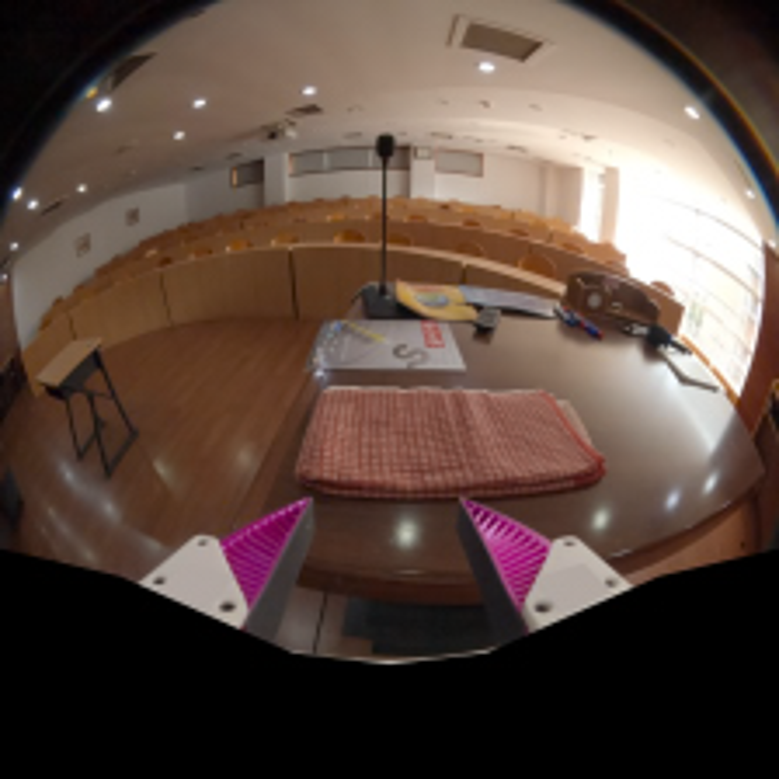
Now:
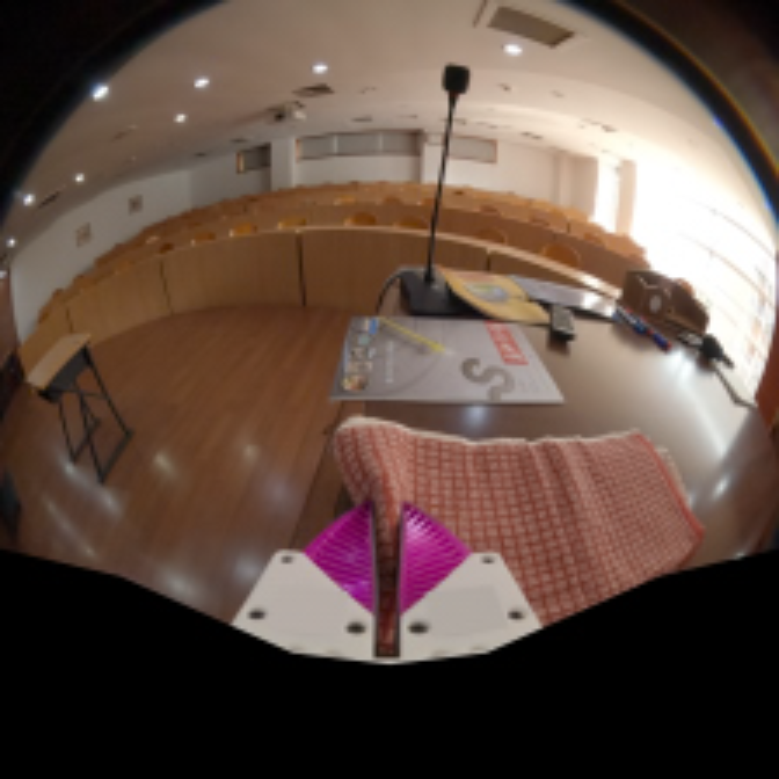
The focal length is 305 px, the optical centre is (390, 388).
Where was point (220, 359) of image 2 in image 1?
[219, 367]
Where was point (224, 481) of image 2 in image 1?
[223, 473]
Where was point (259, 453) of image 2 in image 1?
[255, 448]
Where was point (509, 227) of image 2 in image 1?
[487, 240]
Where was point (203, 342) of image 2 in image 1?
[202, 351]
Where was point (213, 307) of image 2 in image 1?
[211, 319]
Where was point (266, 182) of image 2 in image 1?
[259, 197]
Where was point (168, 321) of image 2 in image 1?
[168, 332]
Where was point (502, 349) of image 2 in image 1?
[428, 338]
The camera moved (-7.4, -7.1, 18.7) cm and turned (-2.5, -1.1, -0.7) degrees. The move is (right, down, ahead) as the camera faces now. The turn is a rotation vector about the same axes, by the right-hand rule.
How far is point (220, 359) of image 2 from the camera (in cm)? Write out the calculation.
Match in image 1: (219, 367)
Lens distortion: too large to triangulate
Depth by eye ~ 211.2 cm
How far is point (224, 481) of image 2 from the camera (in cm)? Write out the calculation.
Match in image 1: (223, 473)
Lens distortion: too large to triangulate
Depth by eye ~ 130.4 cm
